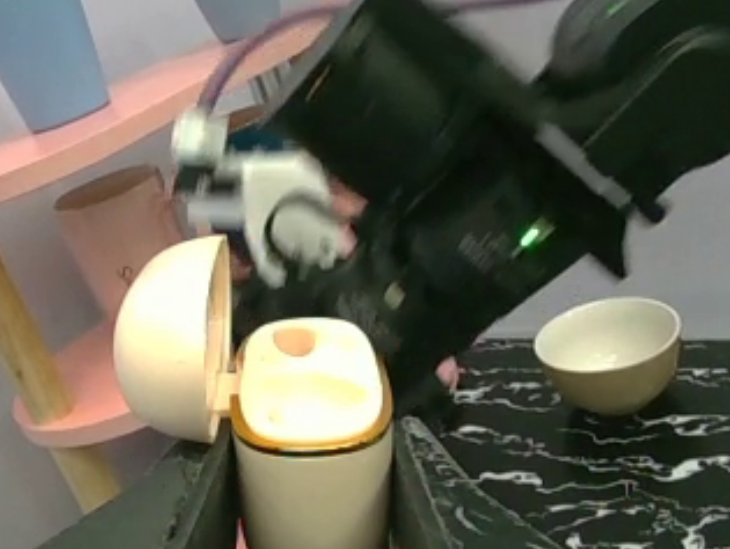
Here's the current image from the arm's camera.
[request] Estimate how far from the lens the point at [476, 15] is. I need it in metres. A rough figure will do.
[reply] 0.84
[request] What's the spatial distance between the point at [682, 230] and the point at [3, 485] (metres)? A rough figure will do.
[reply] 0.63
[request] Estimate how far the point at [351, 348] lies from the point at [323, 304] in the physical scene. I need it in metres. A rough figure will do.
[reply] 0.22
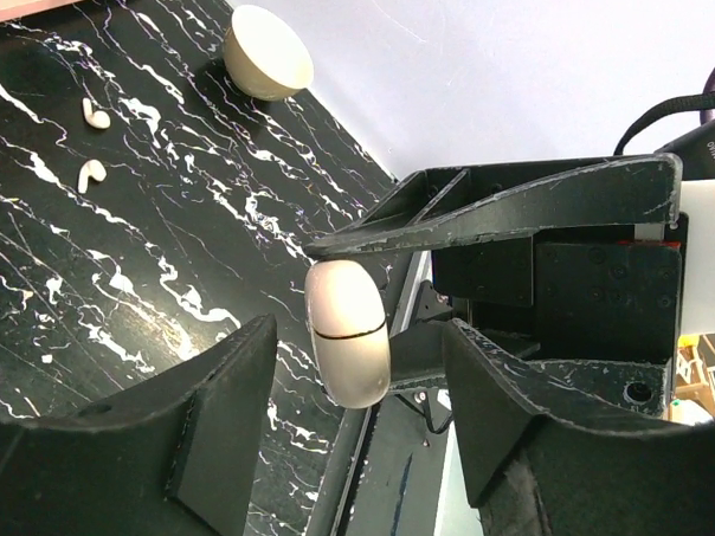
[request] Estimate how far from the lens the point at [201, 276] is. I need it in metres. A rough figure will do.
[reply] 0.44
[request] What's the spatial distance between the point at [193, 388] and the point at [201, 276] (metres)? A rough figure will do.
[reply] 0.37
[request] Estimate how far the point at [548, 217] lies from the point at [152, 115] in the physical scene. I need it in metres. A rough figure will do.
[reply] 0.44
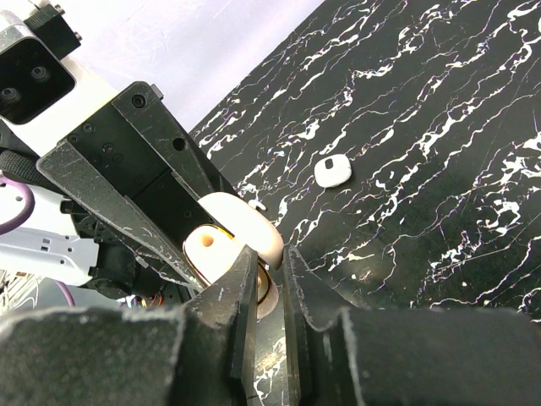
[request] Estimate how far from the lens the point at [127, 186] is. I need it in metres. A rough figure will do.
[reply] 0.20
[request] What's the spatial distance between the point at [57, 293] and the point at [330, 317] (metres)? A rough figure will do.
[reply] 0.84
[request] Estimate how far the point at [70, 260] lies from the point at [127, 186] in the physical scene. I need it in metres. A rough figure will do.
[reply] 0.31
